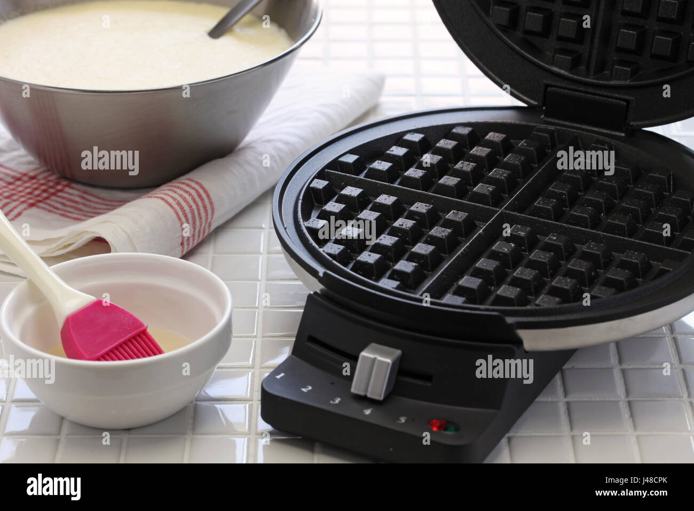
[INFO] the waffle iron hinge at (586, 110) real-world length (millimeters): 49
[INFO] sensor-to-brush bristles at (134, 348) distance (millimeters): 679
